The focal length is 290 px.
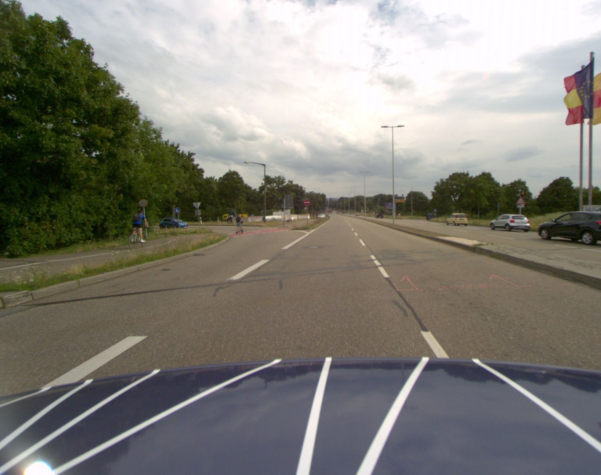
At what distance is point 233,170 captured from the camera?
220 feet

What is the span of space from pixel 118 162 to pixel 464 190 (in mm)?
75654

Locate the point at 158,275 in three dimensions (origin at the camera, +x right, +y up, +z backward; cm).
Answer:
(-406, -108, -890)

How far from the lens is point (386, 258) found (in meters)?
8.86

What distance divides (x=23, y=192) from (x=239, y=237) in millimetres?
13262

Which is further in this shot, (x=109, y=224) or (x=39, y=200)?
(x=109, y=224)

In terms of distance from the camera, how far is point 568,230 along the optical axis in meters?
12.9

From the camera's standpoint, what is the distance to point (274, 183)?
2874 inches

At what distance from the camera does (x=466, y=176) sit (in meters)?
66.5

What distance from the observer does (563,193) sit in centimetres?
6992

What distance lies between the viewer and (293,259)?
10709mm

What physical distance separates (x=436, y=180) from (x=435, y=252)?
7106 centimetres

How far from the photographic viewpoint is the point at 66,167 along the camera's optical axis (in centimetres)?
1010

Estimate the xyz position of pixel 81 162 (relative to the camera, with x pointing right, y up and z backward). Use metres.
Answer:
(-7.14, 2.51, -10.09)

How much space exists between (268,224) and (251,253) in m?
23.9

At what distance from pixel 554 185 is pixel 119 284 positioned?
99.2m

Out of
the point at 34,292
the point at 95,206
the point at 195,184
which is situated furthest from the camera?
the point at 195,184

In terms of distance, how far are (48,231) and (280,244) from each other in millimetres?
9555

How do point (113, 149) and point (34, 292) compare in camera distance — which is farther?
point (113, 149)

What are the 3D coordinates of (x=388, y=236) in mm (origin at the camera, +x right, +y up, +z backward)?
(4925, 51, -15463)

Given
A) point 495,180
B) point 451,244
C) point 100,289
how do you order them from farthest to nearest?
point 495,180, point 451,244, point 100,289

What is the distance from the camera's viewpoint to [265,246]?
15351 mm

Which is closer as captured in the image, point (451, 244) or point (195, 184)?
point (451, 244)
